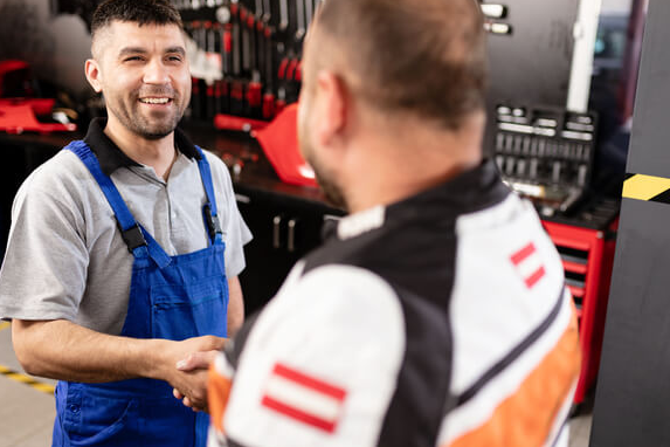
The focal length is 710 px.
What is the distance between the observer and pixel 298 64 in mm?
4237

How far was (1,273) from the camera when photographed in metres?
1.52

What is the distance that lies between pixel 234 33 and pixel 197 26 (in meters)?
0.32

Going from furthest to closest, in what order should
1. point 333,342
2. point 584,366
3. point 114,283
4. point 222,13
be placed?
point 222,13
point 584,366
point 114,283
point 333,342

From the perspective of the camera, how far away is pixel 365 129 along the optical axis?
738mm

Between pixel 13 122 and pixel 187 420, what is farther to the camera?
pixel 13 122

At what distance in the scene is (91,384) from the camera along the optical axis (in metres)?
1.61

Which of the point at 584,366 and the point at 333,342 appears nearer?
the point at 333,342

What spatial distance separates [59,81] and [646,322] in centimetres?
460

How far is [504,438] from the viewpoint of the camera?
28.1 inches

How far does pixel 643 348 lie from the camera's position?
205 centimetres

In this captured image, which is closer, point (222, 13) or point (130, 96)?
point (130, 96)

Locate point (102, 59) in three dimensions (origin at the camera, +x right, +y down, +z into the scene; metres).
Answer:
(-0.56, -0.40, 1.74)

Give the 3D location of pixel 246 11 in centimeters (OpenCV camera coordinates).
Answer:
(-54, -130, 435)

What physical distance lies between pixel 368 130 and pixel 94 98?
4.50 metres

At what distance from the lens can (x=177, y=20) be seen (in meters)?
1.77

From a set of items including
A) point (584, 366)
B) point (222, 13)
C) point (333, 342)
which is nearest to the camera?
point (333, 342)

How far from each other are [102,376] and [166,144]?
0.59 meters

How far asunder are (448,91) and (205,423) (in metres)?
1.23

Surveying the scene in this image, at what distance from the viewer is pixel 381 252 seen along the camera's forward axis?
2.24 feet

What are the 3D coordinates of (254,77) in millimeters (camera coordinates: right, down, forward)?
(-496, -896, 4394)

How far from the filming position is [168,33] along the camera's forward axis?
68.4 inches

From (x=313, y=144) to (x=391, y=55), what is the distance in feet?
0.43
